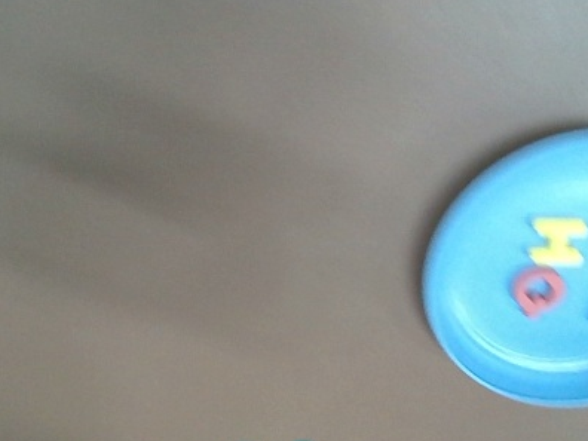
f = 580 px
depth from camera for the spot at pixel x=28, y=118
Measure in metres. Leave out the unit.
0.390

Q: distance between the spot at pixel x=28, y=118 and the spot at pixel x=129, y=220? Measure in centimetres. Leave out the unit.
9.2

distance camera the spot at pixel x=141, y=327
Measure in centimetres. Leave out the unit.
44.2

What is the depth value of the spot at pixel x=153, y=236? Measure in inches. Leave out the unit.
16.2

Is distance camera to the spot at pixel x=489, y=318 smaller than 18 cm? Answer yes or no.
No.

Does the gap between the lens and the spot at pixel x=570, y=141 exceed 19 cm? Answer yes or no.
Yes.

